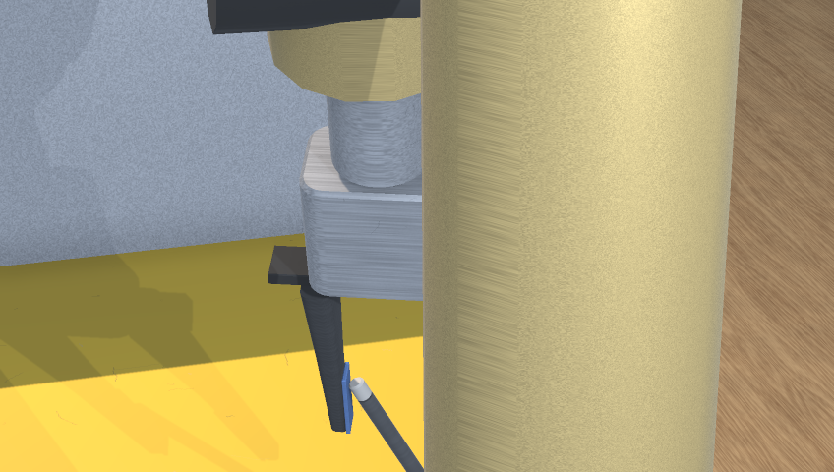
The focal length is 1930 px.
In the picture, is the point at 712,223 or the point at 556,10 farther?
the point at 712,223

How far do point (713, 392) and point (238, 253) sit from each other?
943 mm

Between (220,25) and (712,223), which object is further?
(220,25)

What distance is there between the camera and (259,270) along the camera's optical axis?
1.406m

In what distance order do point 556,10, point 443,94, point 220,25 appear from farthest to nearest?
point 220,25 → point 443,94 → point 556,10

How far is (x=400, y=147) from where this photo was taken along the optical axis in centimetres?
73.9

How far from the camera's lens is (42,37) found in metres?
1.356

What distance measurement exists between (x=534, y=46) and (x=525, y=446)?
107 mm

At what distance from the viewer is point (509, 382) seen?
1.599 feet

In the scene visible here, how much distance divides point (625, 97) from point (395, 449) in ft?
1.483

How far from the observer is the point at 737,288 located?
3.195m

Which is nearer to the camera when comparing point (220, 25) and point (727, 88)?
point (727, 88)

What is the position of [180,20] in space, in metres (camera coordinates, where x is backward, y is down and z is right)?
(-1.376, -0.154, -0.169)

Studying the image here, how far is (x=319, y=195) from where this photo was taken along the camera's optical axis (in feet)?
2.477

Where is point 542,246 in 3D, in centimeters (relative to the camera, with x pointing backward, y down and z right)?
(-47.0, 0.3, 3.1)

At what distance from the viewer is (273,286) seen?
4.532 ft

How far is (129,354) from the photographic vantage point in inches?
50.66

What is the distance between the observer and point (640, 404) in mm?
489

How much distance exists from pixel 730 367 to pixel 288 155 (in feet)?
5.350

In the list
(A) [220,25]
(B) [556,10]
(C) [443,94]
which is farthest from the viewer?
(A) [220,25]

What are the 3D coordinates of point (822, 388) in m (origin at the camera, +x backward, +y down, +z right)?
(-2.878, 0.229, 0.606)

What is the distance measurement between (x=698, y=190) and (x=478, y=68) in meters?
0.064

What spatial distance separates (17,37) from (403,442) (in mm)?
590
